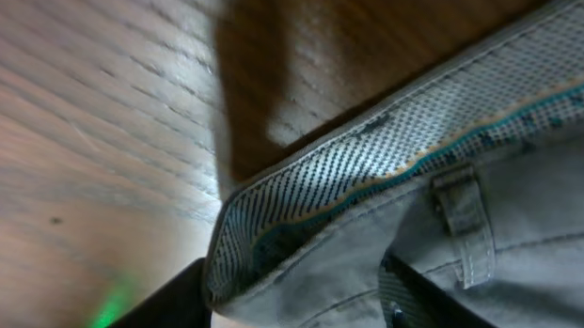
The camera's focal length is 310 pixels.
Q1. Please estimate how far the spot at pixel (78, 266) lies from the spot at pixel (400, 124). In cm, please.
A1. They're about 14.0 cm apart.

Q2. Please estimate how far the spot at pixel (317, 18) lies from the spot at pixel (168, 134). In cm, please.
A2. They're about 5.1 cm apart.

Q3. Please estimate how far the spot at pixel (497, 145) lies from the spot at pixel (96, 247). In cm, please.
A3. They're about 14.2 cm apart.

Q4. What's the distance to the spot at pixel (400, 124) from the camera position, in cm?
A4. Around 7.5 cm.

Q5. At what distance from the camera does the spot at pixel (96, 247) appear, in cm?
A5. Around 12.1 cm.

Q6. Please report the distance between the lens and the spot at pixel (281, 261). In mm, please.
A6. Somewhere near 94 mm.

